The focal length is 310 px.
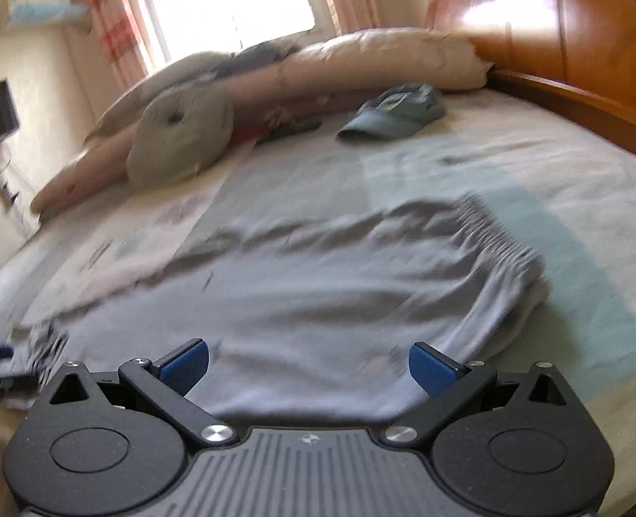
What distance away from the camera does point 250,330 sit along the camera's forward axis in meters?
0.186

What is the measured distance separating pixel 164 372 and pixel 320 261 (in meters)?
0.144

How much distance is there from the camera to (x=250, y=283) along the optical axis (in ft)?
0.719

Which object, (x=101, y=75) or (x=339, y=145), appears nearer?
(x=339, y=145)

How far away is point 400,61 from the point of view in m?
0.650

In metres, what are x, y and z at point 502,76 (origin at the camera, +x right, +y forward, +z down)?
(0.519, 0.650, -0.517)

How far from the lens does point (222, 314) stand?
200mm

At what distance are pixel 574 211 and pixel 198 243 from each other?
1.145 feet

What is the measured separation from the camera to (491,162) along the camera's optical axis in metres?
0.299

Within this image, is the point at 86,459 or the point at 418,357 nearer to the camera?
the point at 86,459

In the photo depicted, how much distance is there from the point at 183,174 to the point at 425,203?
440 millimetres

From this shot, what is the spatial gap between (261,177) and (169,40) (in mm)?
2782

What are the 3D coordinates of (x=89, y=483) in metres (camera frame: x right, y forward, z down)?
(-0.037, 0.030, 0.036)

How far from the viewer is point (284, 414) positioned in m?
0.139

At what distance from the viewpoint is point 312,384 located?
149 mm

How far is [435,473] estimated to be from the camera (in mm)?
41

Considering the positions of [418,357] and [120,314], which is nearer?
[418,357]

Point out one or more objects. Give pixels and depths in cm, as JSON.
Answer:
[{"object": "grey trousers", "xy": [320, 301], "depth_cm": 19.3}, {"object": "bed cover", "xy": [509, 150], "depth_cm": 31.8}]
